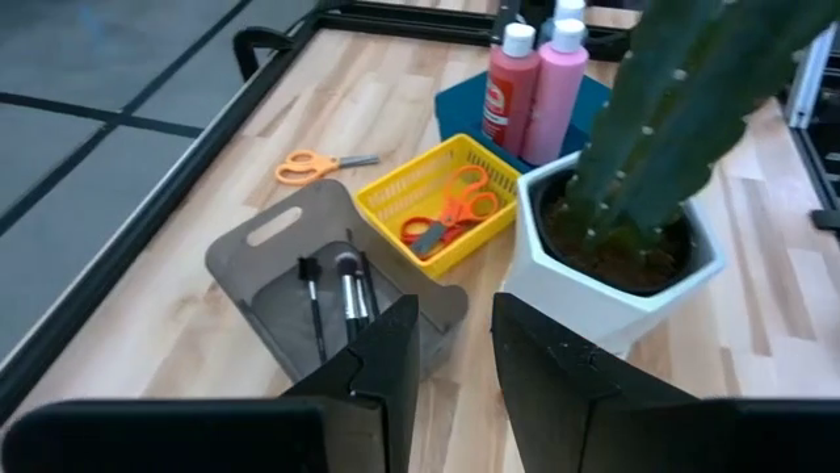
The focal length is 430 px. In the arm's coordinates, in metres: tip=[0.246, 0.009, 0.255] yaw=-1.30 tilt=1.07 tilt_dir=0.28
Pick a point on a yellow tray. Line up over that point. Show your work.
Yellow tray: pixel (403, 196)
Spot straight below the gripper: below the picture
Offset right in the picture ≈ -0.035 m
Offset up in the picture ≈ 0.284 m
Picture right, in the arm's axes = (cos(yaw), sin(yaw)) = (cos(-1.30), sin(-1.30)) = (0.267, -0.964)
Picture up, in the arm's axes = (-sin(yaw), cos(yaw)) = (0.964, 0.267)
Move = offset right × picture right + offset up × picture up = -0.035 × (0.267, -0.964) + 0.284 × (0.964, 0.267) = (0.264, 0.110) m
New position = tip + move = (0.246, 0.009) + (0.264, 0.110) = (0.510, 0.119) m
Length of the move = √(0.264² + 0.110²) = 0.286 m
Lined up already (within 0.02 m)? 0.286 ≥ 0.02, so no
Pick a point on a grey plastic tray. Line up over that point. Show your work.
Grey plastic tray: pixel (252, 258)
Spot straight below the gripper: below the picture
Offset right in the picture ≈ -0.172 m
Offset up in the picture ≈ 0.190 m
Picture right, in the arm's axes = (cos(yaw), sin(yaw)) = (cos(-1.30), sin(-1.30)) = (0.267, -0.964)
Picture up, in the arm's axes = (-sin(yaw), cos(yaw)) = (0.964, 0.267)
Move = offset right × picture right + offset up × picture up = -0.172 × (0.267, -0.964) + 0.190 × (0.964, 0.267) = (0.137, 0.217) m
New position = tip + move = (0.246, 0.009) + (0.137, 0.217) = (0.383, 0.226) m
Length of the move = √(0.137² + 0.217²) = 0.257 m
Lined up already (within 0.02 m)? 0.257 ≥ 0.02, so no
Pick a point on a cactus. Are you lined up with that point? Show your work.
Cactus: pixel (710, 59)
Spot straight below the gripper: below the picture
Offset right in the picture ≈ 0.109 m
Offset up in the picture ≈ 0.113 m
Picture right, in the arm's axes = (cos(yaw), sin(yaw)) = (cos(-1.30), sin(-1.30)) = (0.267, -0.964)
Picture up, in the arm's axes = (-sin(yaw), cos(yaw)) = (0.964, 0.267)
Move = offset right × picture right + offset up × picture up = 0.109 × (0.267, -0.964) + 0.113 × (0.964, 0.267) = (0.138, -0.075) m
New position = tip + move = (0.246, 0.009) + (0.138, -0.075) = (0.384, -0.066) m
Length of the move = √(0.138² + (-0.075)²) = 0.157 m
Lined up (within 0.02 m)? 0.157 ≥ 0.02, so no
